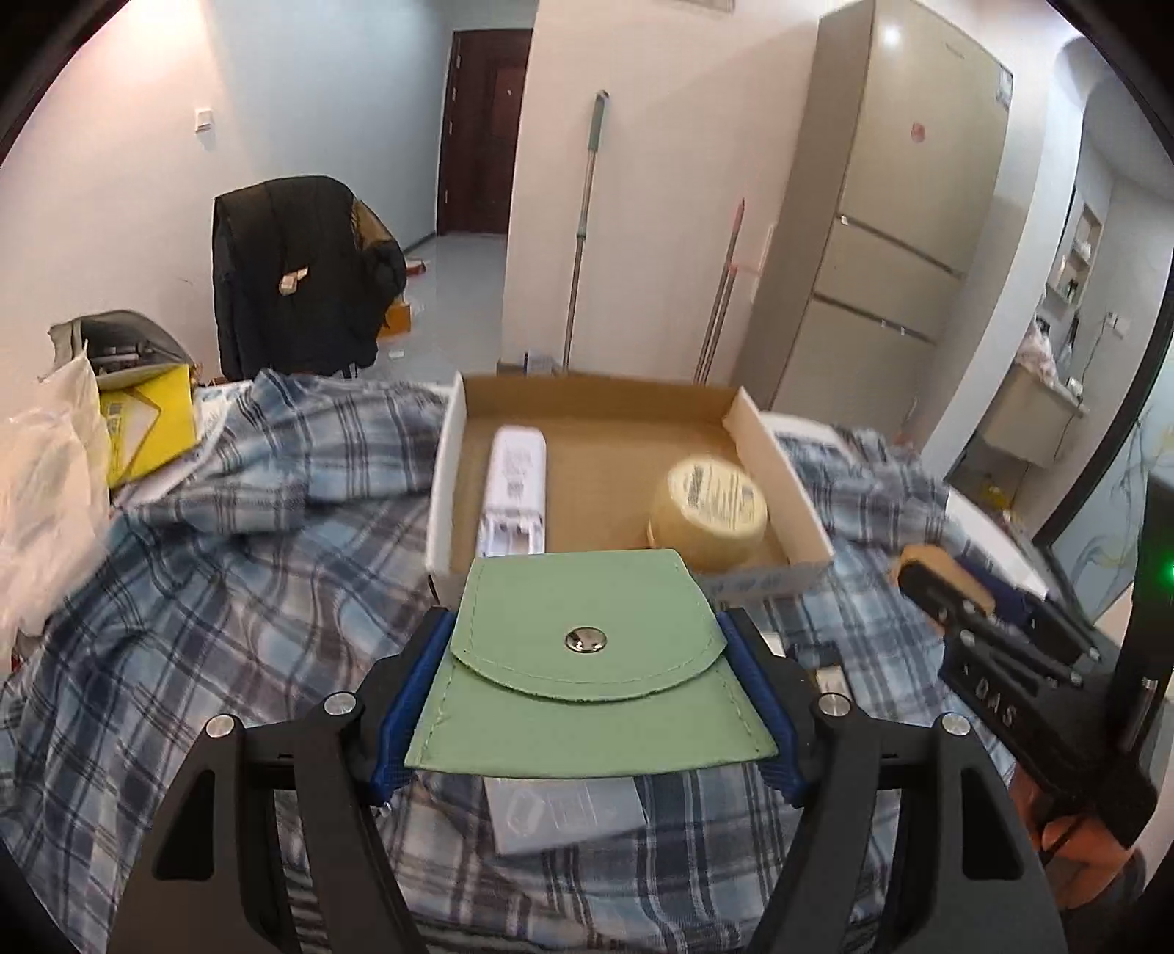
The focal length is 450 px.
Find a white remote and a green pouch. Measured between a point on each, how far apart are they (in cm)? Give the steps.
White remote: pixel (513, 492), depth: about 28.3 cm
Green pouch: pixel (587, 668), depth: about 8.9 cm
Difference in the image plane: about 6.0 cm
Depth difference = 28.3 - 8.9 = 19.4 cm
Total distance = sqrt(difference in the image plane^2 + depth difference^2) = sqrt(6.0^2 + 19.4^2) = 20.3 cm
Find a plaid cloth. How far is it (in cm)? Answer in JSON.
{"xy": [219, 601], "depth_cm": 20.5}
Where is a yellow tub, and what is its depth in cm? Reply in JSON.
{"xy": [708, 514], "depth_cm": 25.1}
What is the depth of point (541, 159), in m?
1.214
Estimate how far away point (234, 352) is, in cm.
107.9
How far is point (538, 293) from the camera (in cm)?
156.2
